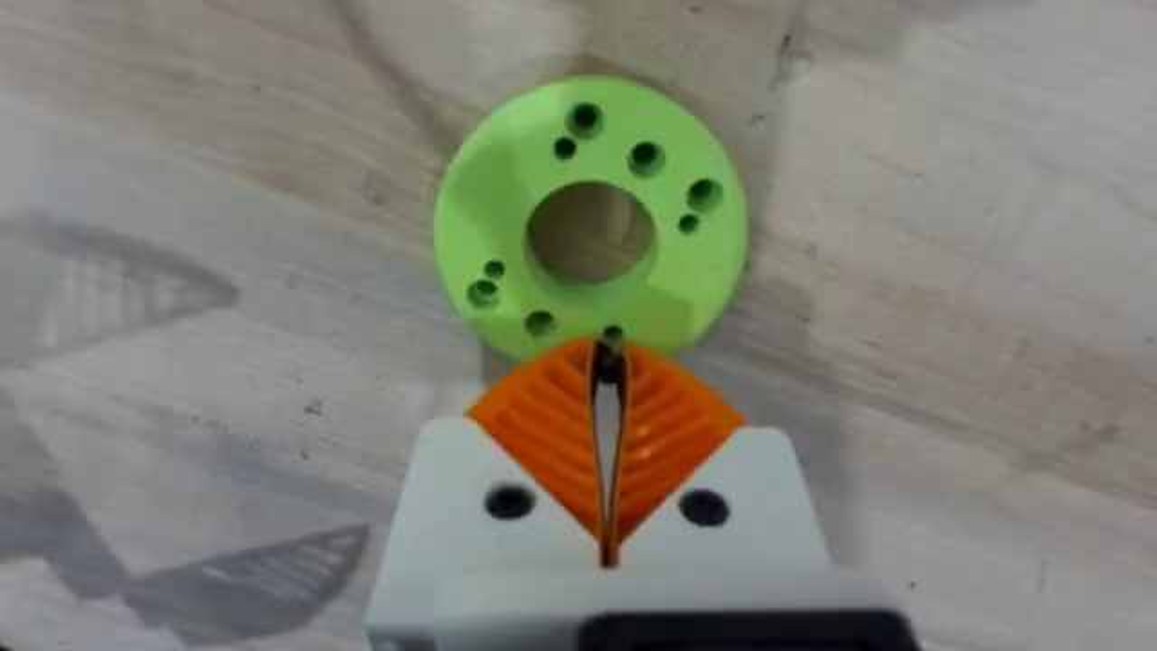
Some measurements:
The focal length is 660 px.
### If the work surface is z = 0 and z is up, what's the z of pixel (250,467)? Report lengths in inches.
0.0 in.

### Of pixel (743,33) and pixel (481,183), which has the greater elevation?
Pixel (481,183).

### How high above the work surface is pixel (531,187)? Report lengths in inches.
0.8 in.

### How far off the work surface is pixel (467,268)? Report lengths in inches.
1.0 in.

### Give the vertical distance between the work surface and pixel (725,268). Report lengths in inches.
0.7 in.

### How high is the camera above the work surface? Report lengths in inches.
7.7 in.

